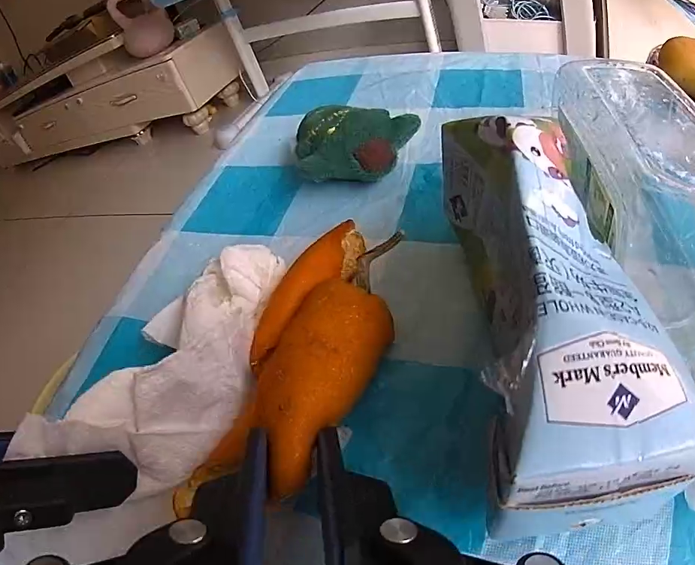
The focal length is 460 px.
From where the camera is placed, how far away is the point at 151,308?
19.2cm

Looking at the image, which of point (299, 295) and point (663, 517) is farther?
point (299, 295)

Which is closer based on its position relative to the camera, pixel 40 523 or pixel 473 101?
pixel 40 523

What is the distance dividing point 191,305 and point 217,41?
142.5 centimetres

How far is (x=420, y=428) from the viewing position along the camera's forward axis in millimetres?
130

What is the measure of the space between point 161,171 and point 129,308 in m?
1.250

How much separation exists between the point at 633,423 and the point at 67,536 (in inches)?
6.66

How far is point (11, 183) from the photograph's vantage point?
189.2cm

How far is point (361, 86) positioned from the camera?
294mm

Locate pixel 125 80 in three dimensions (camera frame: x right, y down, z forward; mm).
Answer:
(-692, -678, 1277)

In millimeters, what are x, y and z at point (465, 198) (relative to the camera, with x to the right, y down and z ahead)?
(40, -29, 152)

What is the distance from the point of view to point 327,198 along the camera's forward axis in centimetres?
21.6

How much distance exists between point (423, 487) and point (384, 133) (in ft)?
0.508

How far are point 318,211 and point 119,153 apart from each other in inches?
64.56

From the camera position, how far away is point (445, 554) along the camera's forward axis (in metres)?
0.067

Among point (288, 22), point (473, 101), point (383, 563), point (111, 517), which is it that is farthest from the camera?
point (288, 22)

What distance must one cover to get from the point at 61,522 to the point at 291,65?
163.1 centimetres

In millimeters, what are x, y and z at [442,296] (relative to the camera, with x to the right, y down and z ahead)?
(34, 5, 162)

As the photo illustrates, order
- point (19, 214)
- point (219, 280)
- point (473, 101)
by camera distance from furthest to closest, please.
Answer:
1. point (19, 214)
2. point (473, 101)
3. point (219, 280)

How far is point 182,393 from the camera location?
0.122 metres

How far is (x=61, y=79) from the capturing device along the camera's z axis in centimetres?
152.5

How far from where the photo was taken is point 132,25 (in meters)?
1.155

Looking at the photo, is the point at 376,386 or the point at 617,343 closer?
the point at 617,343
